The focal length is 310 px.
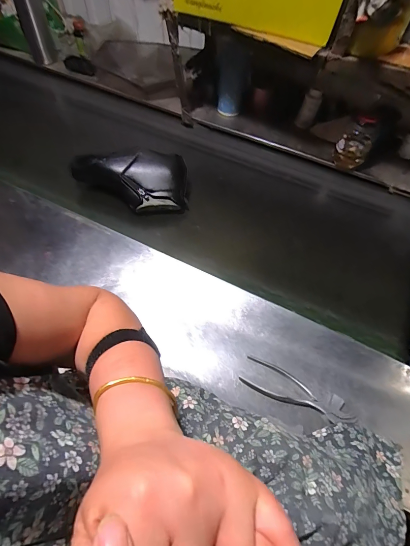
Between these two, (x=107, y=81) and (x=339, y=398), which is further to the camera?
(x=107, y=81)

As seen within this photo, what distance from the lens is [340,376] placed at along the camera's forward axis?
0.542 meters

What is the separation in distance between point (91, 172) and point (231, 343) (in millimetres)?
542

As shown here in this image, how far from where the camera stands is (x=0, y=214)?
69.2cm

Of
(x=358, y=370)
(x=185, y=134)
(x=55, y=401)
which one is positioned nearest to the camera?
(x=55, y=401)

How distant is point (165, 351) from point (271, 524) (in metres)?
0.432

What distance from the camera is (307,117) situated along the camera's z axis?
935 millimetres

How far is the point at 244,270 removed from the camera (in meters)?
0.705

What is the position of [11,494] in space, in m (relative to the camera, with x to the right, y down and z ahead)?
(-0.121, 0.139, 0.181)

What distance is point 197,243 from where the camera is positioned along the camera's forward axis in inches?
28.11

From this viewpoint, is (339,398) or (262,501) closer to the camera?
(262,501)

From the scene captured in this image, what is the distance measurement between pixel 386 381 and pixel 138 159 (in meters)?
0.681

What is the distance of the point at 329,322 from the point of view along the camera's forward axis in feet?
2.036

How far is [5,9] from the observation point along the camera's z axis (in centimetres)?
94.5

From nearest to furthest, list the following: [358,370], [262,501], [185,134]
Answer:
[262,501] → [358,370] → [185,134]

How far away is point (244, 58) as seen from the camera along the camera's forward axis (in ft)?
2.847

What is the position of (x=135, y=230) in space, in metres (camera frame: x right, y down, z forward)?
(-0.171, -0.103, 0.751)

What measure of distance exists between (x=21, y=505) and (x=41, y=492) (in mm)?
13

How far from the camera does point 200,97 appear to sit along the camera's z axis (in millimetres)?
1023

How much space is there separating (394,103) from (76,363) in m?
0.985

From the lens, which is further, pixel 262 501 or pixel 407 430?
pixel 407 430

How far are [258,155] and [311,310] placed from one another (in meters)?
0.493

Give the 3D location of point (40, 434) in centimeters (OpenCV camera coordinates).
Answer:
(-12.6, 12.4, 22.4)
